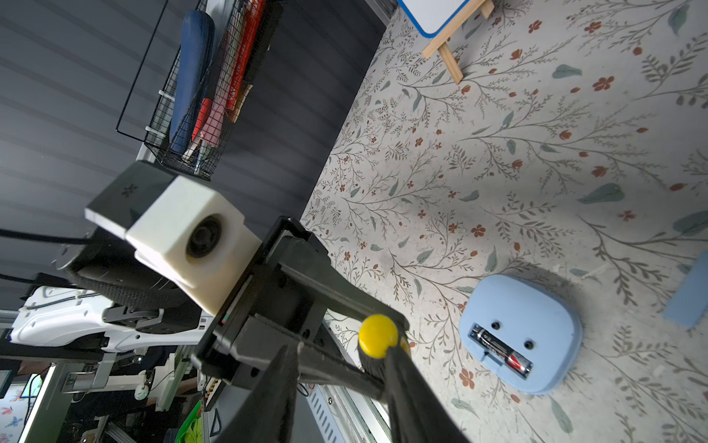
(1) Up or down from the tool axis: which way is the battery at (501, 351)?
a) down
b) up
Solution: a
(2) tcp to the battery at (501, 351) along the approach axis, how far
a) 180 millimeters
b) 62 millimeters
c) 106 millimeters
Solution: c
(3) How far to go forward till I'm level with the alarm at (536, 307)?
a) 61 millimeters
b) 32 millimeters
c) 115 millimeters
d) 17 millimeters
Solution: c
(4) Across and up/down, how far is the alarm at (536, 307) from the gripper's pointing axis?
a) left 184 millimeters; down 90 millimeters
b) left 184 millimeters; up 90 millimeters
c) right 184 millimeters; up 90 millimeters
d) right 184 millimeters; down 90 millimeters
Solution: d
